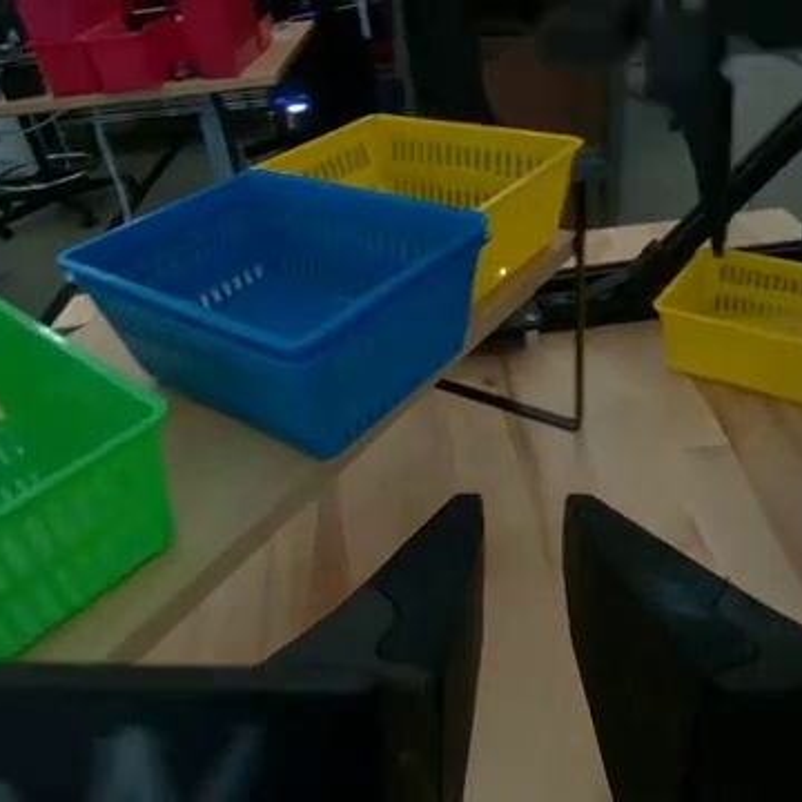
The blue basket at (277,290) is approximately 164 mm in width.
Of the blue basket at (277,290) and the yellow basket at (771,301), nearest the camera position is the blue basket.
